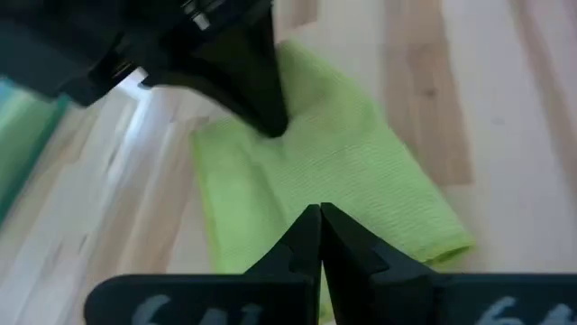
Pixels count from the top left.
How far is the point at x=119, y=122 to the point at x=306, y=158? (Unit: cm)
~22.3 cm

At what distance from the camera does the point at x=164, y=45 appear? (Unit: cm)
~13.4 cm

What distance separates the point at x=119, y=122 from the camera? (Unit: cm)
~28.8 cm

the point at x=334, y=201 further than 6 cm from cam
yes

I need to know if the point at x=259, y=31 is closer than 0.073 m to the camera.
no

